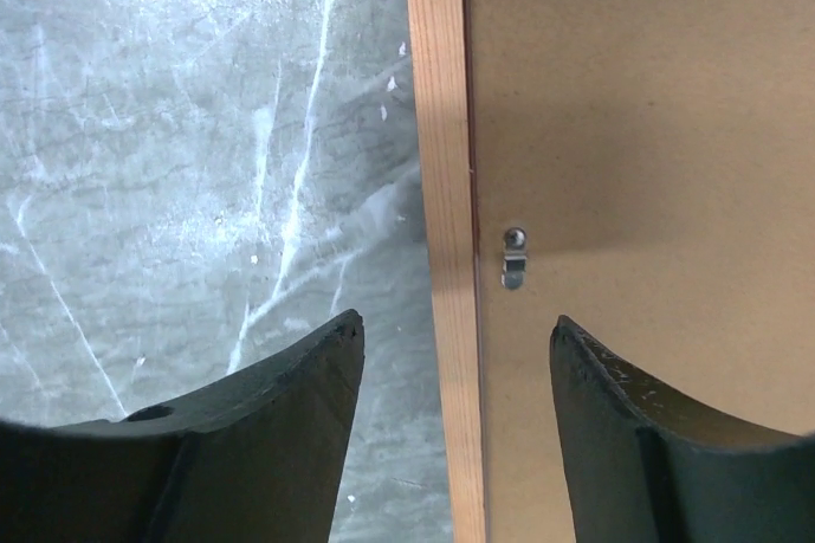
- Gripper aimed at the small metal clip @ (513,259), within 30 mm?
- Yes.
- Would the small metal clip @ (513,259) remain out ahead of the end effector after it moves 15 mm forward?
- Yes.
